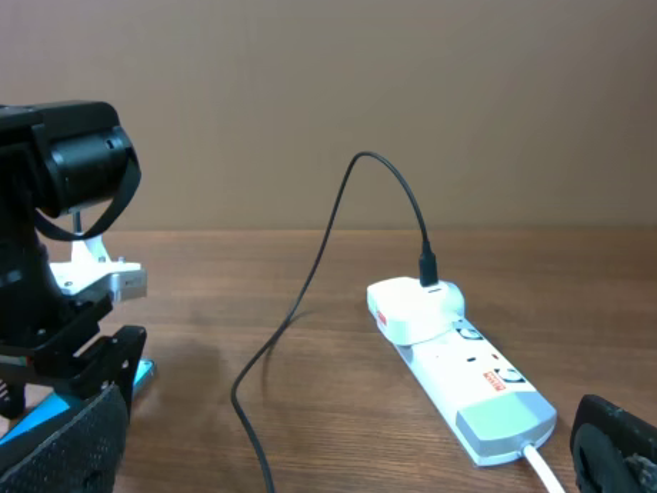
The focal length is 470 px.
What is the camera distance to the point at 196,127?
631mm

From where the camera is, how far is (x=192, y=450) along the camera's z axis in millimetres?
325

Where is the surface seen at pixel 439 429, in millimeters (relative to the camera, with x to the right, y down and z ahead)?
(78, 128, 320)

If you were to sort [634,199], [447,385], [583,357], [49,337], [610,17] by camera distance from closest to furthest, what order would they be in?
[49,337]
[447,385]
[583,357]
[610,17]
[634,199]

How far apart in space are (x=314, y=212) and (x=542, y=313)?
336mm

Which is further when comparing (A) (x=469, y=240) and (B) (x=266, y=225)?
(B) (x=266, y=225)

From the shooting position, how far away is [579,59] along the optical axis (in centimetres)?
51.1

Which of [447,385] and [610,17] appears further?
[610,17]

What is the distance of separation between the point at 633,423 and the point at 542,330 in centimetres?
36.2

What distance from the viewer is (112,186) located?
313 mm

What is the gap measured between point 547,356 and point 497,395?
0.095m

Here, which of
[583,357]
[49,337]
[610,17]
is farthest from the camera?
[610,17]

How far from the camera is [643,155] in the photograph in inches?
21.41

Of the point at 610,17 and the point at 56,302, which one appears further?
the point at 610,17

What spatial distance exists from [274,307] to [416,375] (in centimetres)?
17.6

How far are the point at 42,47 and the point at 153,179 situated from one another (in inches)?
8.40

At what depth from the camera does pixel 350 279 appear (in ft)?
1.708

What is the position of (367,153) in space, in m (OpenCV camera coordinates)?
(0.047, -0.108, 0.539)

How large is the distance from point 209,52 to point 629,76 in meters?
0.499

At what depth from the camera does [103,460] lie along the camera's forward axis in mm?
89

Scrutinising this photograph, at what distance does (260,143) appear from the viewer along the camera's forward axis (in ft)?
2.052

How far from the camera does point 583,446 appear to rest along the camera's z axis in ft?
0.291

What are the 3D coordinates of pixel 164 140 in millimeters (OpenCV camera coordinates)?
(-224, -146, 648)
